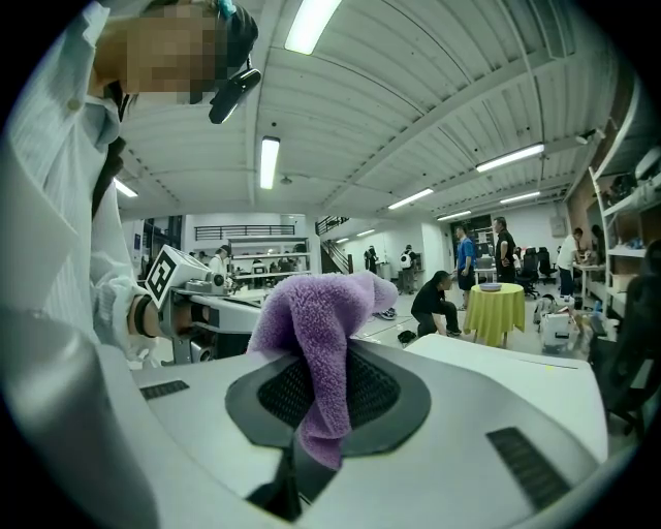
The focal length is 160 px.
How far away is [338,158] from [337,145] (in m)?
0.347

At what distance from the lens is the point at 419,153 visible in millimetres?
2224

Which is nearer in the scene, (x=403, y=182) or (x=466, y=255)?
(x=466, y=255)

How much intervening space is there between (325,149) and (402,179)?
198.7 cm

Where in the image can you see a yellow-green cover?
[494, 310]

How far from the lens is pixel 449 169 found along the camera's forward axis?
8.544 ft

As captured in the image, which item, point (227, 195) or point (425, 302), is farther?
point (227, 195)

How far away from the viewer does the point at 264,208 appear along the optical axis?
12.982 ft

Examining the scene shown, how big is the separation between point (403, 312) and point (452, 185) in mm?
3229

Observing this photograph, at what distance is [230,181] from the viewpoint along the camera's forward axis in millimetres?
2621

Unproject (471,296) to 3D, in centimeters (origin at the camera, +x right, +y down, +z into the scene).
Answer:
(156.2, 36.6, 139.9)

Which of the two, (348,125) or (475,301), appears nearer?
(475,301)

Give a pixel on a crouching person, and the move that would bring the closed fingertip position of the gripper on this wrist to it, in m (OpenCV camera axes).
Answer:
[432, 300], offset (1.222, 0.395, 1.591)

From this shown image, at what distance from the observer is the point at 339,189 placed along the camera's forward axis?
352.4 cm

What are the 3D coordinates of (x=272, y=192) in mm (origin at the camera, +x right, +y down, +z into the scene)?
(-1464, -1715, 3451)

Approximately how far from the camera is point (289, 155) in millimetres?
2231

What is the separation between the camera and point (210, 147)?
1.601 metres

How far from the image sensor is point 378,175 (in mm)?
3014

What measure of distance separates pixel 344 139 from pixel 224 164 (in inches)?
79.84
